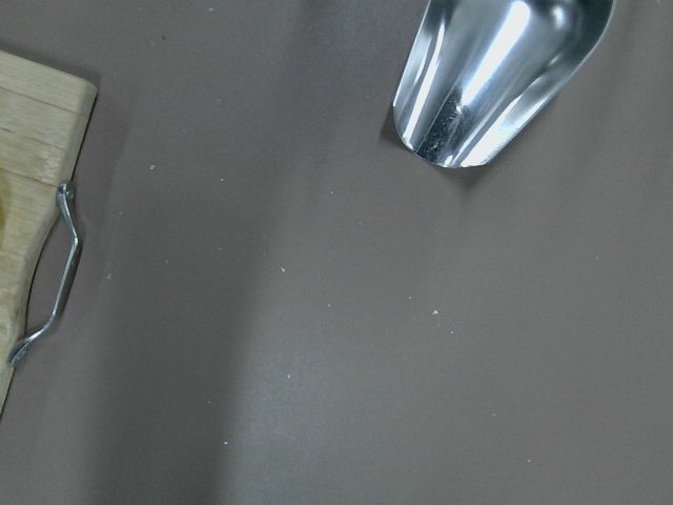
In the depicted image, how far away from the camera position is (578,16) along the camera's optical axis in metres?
0.285

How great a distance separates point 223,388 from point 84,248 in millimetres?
125

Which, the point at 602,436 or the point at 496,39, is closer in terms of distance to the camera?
the point at 496,39

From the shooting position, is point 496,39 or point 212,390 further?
point 212,390

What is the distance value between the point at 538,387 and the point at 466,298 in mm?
79

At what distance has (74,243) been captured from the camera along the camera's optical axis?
0.993 ft

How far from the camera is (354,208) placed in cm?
31.2

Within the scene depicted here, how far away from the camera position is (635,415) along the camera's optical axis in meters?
0.331

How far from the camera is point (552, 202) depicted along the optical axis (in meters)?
0.318

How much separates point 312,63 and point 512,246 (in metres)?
0.174

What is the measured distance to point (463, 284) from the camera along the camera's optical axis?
0.319 m

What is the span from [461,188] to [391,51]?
98mm

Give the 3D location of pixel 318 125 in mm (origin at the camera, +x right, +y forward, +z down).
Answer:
(-12, 307, -79)

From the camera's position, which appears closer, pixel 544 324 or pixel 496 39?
pixel 496 39

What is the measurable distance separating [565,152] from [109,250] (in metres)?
0.299

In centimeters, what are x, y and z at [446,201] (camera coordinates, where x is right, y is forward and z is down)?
(7.0, 31.5, -3.2)

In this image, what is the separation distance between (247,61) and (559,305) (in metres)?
0.256

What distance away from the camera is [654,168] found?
0.320m

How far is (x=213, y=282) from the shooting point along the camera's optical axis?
31.1 centimetres

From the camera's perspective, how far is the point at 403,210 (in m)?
0.314

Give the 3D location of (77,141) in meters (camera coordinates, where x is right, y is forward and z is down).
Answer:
(-0.157, 0.293, -0.066)
